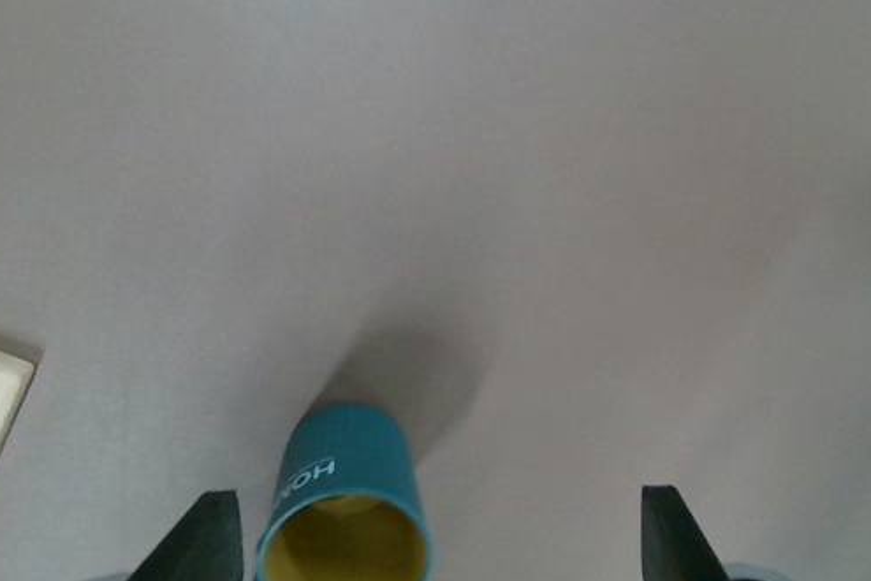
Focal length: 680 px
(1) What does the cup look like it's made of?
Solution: Probably plastic.
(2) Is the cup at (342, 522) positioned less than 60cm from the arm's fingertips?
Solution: yes
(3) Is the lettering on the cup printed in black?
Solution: No, it's white.
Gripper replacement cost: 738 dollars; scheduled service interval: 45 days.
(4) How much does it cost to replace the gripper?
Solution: 738 dollars
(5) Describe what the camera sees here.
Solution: A teal cup with a yellow inside and some white lettering stands on a plain greyish surface, casting a soft shadow. Two dark gripper fingers poke in from the bottom edge. Part of a pale, cream-coloured object shows at the left edge.
